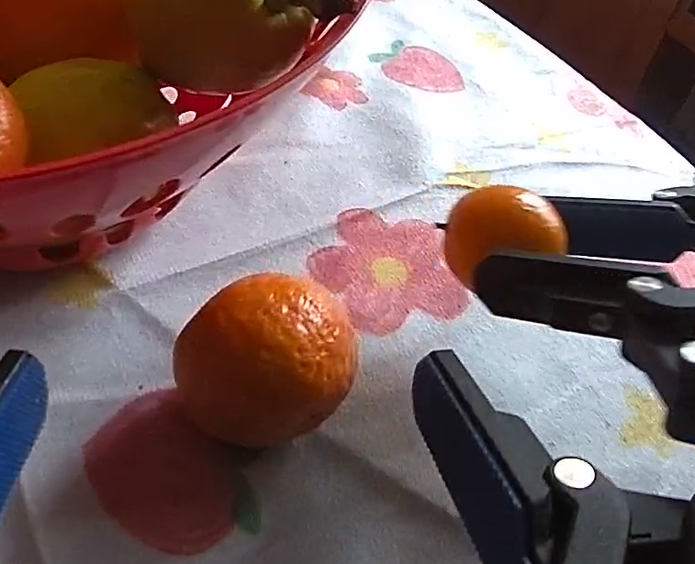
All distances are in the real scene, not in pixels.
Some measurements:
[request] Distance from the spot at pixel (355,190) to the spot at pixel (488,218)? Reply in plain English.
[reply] I'd say 7.6 centimetres.
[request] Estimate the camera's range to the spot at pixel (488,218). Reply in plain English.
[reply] Roughly 15.7 centimetres from the viewpoint.
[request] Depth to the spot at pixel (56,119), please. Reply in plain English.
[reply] Maybe 13.0 centimetres.
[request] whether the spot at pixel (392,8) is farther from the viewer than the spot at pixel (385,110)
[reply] Yep
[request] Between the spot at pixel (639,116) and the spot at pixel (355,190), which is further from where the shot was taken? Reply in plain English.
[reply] It's the spot at pixel (639,116).
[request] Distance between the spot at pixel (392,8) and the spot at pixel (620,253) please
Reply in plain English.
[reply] approx 23.6 centimetres
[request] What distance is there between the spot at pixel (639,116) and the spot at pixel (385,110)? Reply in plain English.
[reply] Around 123.3 centimetres.
